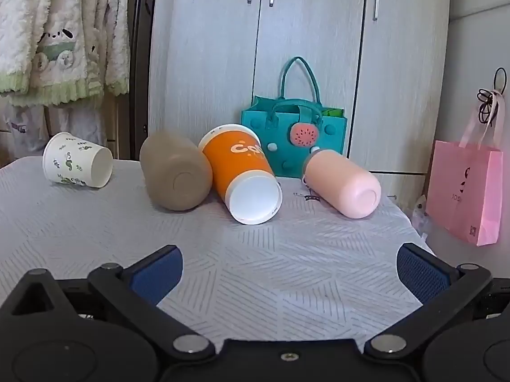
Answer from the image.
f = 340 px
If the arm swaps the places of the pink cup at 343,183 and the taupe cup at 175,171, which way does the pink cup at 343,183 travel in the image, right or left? Left.
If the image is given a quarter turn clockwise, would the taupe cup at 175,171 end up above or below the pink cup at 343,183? Above.
